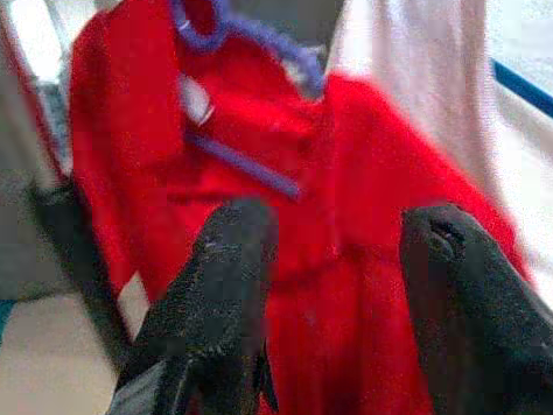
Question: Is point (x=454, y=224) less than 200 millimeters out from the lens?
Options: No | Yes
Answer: Yes

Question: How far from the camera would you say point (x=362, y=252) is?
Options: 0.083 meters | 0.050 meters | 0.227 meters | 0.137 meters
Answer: 0.227 meters

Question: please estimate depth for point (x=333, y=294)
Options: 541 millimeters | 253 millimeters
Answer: 253 millimeters

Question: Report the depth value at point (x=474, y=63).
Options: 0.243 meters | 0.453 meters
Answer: 0.243 meters

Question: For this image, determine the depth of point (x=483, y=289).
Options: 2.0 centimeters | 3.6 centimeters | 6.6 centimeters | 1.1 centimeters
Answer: 6.6 centimeters

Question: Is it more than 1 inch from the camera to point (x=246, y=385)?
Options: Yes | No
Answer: Yes

